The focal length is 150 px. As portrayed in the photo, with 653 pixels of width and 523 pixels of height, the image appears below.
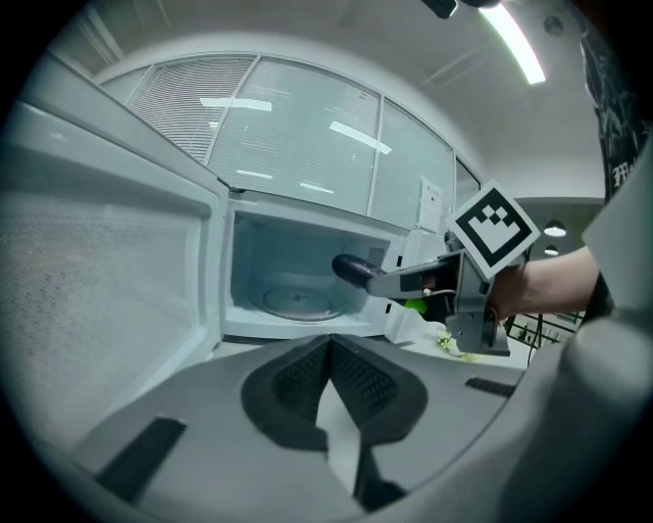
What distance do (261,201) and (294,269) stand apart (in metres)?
0.33

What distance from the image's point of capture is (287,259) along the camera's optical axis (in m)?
0.50

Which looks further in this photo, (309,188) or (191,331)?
(309,188)

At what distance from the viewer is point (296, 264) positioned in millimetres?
514

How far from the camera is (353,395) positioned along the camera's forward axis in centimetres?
7.6

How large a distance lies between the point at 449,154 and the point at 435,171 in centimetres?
45.9

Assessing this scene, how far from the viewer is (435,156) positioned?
1196 millimetres

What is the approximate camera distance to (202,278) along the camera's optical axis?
158mm

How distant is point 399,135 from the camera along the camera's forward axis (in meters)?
1.03

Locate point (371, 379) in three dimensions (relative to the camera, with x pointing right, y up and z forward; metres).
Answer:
(0.023, -0.061, 0.066)

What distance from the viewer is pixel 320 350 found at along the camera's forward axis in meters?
0.09

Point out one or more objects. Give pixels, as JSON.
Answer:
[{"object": "glass turntable", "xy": [297, 301]}]

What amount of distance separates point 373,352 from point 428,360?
29 millimetres

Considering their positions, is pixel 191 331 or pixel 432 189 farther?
pixel 432 189

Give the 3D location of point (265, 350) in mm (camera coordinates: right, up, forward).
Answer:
(-34, -49, 74)

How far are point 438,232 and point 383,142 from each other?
3.211ft

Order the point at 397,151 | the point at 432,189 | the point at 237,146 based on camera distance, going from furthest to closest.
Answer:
1. the point at 432,189
2. the point at 397,151
3. the point at 237,146

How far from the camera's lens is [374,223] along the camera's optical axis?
0.27 metres
